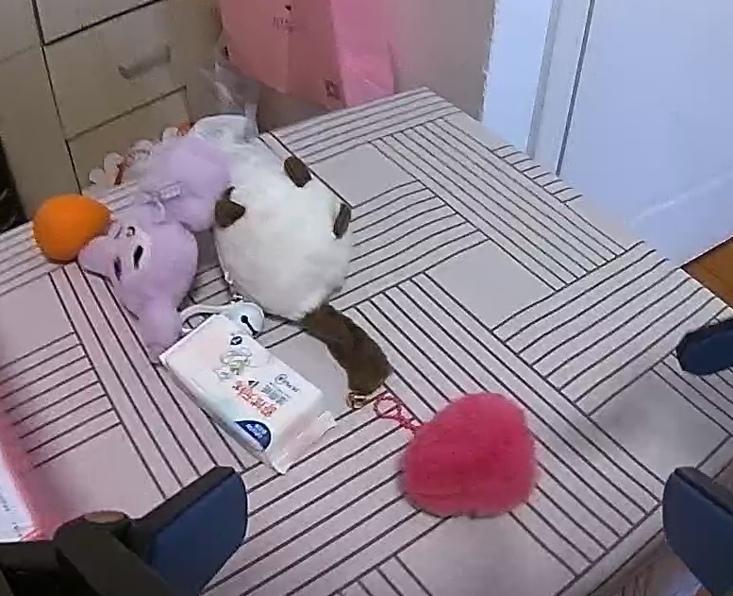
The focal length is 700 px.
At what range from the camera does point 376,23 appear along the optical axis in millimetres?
850

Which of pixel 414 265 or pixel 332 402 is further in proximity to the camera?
pixel 414 265

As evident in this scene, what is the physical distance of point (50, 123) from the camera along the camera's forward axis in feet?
3.623

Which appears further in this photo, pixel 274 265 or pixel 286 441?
pixel 274 265

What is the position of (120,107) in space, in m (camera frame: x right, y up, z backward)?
(-0.450, 0.341, -1.190)

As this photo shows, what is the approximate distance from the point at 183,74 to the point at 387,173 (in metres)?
0.887

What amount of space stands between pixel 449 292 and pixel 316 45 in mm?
568

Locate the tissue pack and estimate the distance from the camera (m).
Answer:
[251,390], 0.337 m

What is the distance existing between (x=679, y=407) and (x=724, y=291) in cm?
112.1

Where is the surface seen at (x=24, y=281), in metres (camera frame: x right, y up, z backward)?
(-0.223, 0.011, -0.419)

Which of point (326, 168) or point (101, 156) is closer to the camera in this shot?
point (326, 168)

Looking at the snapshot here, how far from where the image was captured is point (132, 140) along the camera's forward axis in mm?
1254

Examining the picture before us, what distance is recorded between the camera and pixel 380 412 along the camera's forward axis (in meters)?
0.356

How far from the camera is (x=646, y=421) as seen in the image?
350mm

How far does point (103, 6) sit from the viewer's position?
41.29 inches

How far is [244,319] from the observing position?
0.380 m

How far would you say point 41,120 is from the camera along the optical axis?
3.574ft

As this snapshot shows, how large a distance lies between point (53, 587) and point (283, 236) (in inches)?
11.55
